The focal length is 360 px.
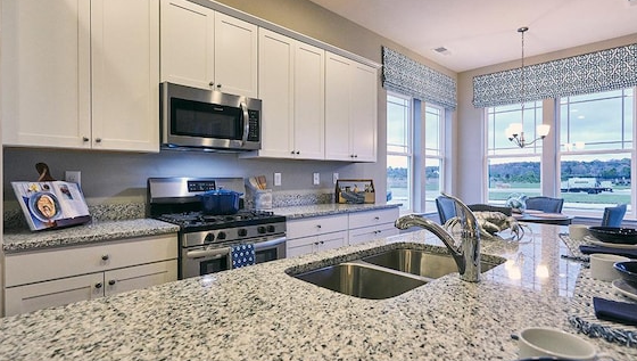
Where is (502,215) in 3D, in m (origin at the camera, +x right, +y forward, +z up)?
(0.98, 1.91, -0.19)

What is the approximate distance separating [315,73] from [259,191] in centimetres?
125

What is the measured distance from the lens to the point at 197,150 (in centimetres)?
286

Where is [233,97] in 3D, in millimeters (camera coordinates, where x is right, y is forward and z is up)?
(-646, 2755, 635)

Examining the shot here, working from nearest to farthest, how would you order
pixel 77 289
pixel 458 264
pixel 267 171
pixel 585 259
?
pixel 458 264
pixel 585 259
pixel 77 289
pixel 267 171

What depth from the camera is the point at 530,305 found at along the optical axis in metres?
0.88

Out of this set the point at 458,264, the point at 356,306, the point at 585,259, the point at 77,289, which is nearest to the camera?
the point at 356,306

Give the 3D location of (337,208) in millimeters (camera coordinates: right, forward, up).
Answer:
(174, 3320, -262)

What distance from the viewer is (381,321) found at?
78 cm

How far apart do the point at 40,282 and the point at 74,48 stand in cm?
129

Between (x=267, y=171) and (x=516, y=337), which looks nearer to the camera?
(x=516, y=337)

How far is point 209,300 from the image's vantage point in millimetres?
925

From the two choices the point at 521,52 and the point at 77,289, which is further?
the point at 521,52

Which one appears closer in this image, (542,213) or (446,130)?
(542,213)

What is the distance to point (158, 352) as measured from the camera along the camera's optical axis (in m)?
0.65

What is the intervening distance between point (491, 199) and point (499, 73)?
194 centimetres

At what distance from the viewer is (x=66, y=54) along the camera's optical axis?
2.05m

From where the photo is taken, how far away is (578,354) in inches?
23.3

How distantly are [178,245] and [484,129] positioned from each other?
5111 millimetres

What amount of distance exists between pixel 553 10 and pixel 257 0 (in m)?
3.01

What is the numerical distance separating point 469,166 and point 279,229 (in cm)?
424

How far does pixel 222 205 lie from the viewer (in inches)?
104

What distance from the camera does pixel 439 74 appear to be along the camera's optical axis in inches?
214
